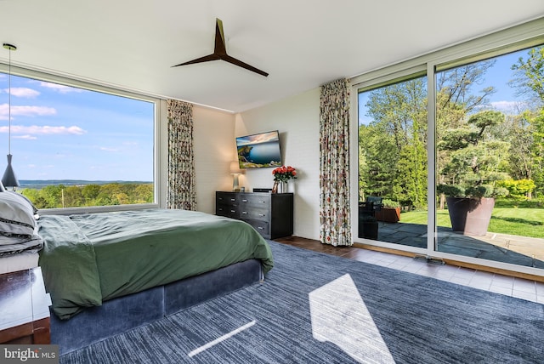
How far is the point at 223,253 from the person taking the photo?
2.22 meters

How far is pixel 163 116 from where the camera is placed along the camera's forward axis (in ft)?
16.8

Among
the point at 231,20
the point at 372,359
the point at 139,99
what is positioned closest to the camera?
the point at 372,359

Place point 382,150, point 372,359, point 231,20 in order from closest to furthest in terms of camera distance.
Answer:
1. point 372,359
2. point 231,20
3. point 382,150

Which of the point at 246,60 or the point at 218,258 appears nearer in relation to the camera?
the point at 218,258

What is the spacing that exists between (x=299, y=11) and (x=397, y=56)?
1.72 meters

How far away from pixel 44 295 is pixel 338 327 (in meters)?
1.72

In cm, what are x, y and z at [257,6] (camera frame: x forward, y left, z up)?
(244, 13, 167)

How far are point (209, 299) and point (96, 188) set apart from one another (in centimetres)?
346

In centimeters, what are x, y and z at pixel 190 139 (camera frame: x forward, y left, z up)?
(534, 169, 90)

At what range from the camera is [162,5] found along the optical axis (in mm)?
2426

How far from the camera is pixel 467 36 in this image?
2.99m

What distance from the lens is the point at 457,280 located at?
2.73m

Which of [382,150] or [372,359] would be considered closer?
[372,359]

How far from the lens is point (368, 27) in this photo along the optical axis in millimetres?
2785

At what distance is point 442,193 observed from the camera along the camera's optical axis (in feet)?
11.2

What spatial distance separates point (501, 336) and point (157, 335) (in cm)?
235

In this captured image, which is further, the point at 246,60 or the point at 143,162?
the point at 143,162

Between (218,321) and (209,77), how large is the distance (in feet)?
11.6

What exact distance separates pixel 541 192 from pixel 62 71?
6408mm

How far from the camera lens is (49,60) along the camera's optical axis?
3512 mm

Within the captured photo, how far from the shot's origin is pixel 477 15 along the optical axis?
2.59 m

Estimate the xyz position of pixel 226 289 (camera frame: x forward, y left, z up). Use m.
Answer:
(2.32, 0.41, -0.97)
